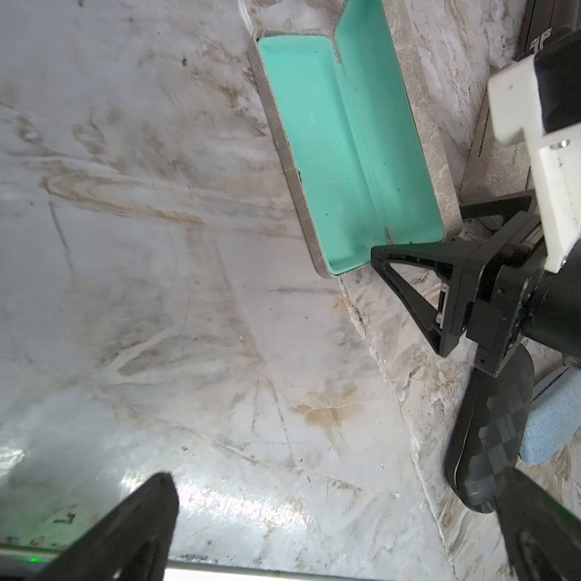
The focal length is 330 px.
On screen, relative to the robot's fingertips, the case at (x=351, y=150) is higher.
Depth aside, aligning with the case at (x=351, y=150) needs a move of 1 cm right and 7 cm up.
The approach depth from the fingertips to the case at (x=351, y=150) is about 22 cm.
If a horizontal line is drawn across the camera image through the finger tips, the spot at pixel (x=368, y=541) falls below it.
